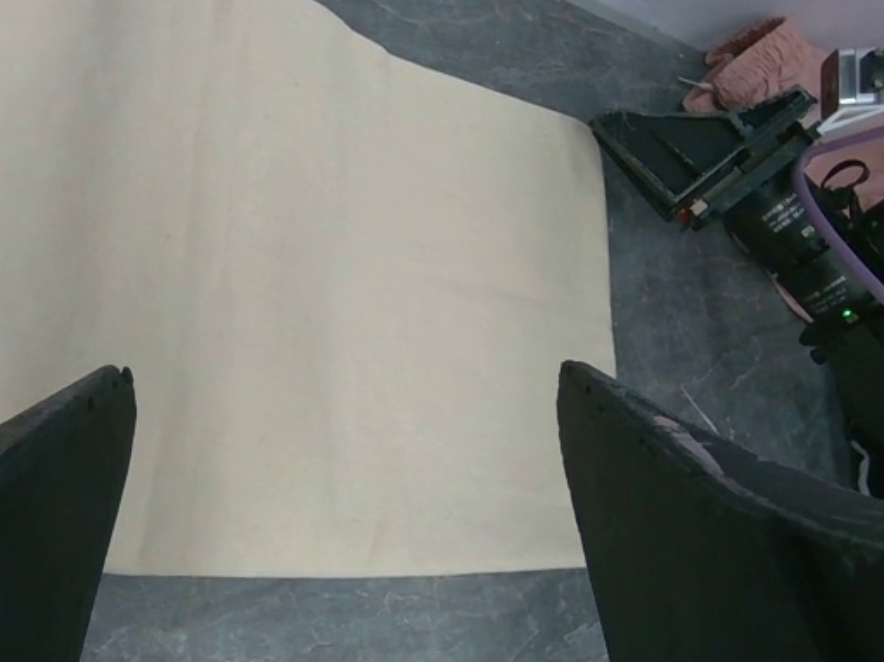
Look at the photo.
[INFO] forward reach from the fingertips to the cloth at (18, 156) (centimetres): 18.8
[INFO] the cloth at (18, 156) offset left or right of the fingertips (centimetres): 15.2 to the left
